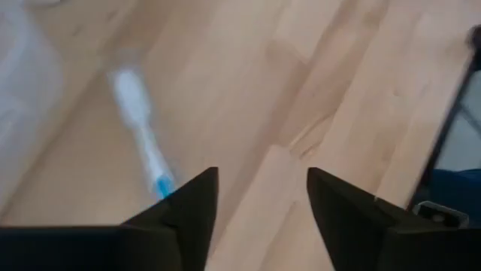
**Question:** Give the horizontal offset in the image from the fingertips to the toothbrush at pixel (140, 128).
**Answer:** Roughly 7.9 cm to the left.

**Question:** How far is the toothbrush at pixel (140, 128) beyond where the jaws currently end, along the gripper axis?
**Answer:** The toothbrush at pixel (140, 128) is 6.0 cm ahead.

